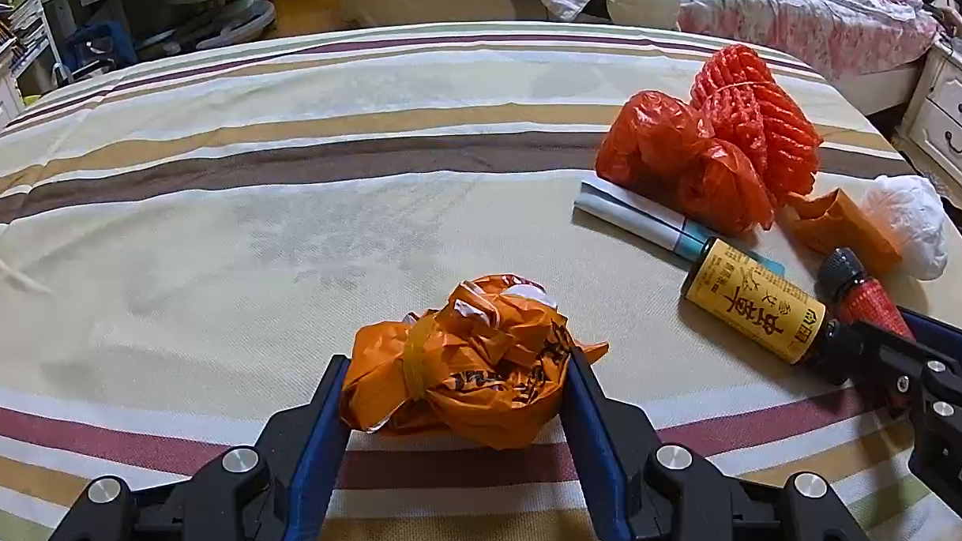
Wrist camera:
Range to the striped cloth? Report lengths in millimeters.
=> Roughly 171 millimeters from the viewpoint.
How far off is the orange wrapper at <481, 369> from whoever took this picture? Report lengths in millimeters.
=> Roughly 99 millimeters.
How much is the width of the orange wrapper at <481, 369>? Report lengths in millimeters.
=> I'd put it at 33 millimeters.
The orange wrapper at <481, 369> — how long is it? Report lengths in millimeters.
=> Somewhere around 48 millimeters.
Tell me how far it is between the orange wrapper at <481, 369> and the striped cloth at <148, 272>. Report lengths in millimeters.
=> Just about 151 millimeters.
